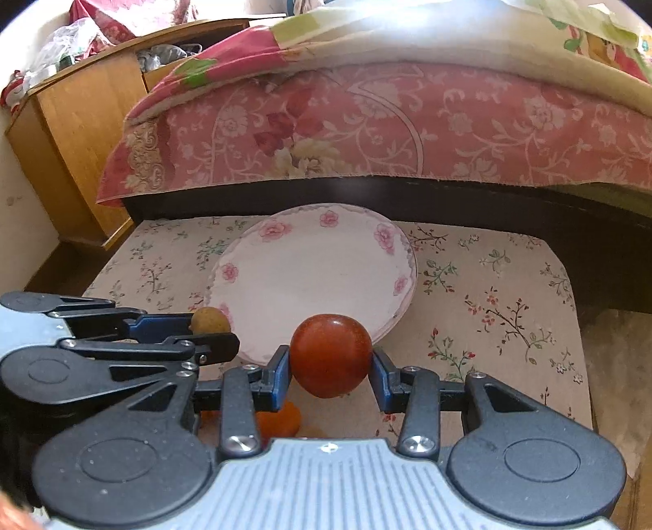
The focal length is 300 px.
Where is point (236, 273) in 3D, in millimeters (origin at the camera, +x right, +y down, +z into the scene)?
(-88, -11, 286)

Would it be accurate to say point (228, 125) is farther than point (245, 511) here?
Yes

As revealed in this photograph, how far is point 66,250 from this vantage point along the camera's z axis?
0.863 m

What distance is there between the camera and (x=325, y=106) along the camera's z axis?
0.265m

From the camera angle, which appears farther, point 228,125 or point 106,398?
point 228,125

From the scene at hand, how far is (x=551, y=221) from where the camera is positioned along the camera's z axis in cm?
25.1

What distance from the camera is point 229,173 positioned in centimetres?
33.7

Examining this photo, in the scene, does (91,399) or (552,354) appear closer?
(91,399)

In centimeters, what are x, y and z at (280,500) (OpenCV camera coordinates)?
(-0.8, 3.7, 4.2)

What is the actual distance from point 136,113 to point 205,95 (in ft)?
0.479

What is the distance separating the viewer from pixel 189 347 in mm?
132

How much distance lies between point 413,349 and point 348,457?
0.587ft

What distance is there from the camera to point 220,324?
18.3cm

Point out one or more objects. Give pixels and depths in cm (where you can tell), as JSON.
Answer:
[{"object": "wooden cabinet", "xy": [77, 135]}, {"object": "floral cloth", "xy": [489, 309], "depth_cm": 22.8}, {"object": "red tomato", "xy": [331, 354], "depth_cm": 12.3}, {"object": "floor", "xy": [619, 359]}, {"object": "brown fruit", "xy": [211, 321], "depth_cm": 18.0}]

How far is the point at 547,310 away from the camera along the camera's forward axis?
0.212 metres

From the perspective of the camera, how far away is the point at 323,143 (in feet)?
0.934

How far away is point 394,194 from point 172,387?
274 millimetres

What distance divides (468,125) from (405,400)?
9.81 inches
